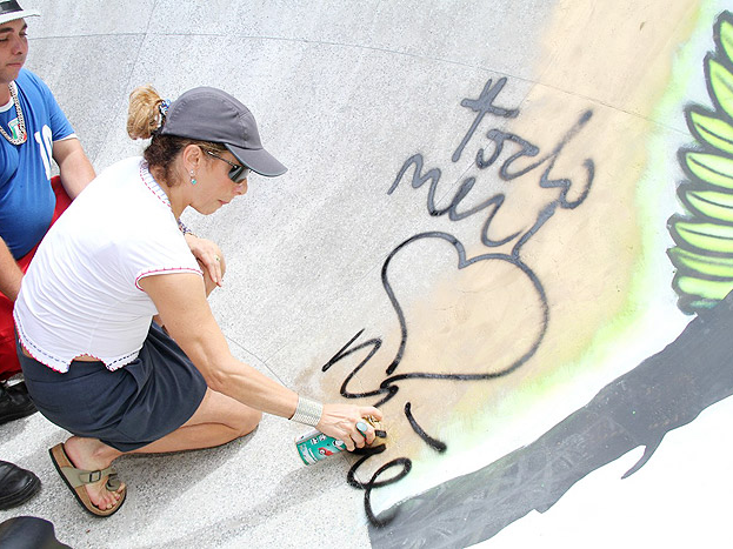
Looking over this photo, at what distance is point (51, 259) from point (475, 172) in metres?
2.20

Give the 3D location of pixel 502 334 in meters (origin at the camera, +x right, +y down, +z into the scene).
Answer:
(0.61, 0.27, 3.03)

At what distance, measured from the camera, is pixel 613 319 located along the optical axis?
9.50ft

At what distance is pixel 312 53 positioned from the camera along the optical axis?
4.47 m

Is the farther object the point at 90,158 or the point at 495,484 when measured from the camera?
the point at 90,158

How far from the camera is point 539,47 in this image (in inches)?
151

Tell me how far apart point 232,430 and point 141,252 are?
1.20 metres

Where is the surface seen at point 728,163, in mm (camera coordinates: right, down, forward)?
(1680, -513, 3139)

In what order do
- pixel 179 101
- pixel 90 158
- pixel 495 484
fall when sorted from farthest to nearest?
pixel 90 158 → pixel 495 484 → pixel 179 101

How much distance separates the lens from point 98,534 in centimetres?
277

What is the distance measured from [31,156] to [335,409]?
79.0 inches

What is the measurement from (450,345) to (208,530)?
1.30 metres

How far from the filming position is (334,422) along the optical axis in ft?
7.90

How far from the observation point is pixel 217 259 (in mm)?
2970

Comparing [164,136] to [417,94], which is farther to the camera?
[417,94]

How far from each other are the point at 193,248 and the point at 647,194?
210cm

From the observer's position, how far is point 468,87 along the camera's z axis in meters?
3.91

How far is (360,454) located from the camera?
113 inches

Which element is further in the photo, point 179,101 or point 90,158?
point 90,158

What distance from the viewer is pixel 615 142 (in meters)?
3.38

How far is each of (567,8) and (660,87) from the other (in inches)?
31.1

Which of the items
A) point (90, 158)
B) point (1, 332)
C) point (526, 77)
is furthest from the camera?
point (90, 158)

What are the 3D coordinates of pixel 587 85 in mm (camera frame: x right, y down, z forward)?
(1181, -1011, 3607)
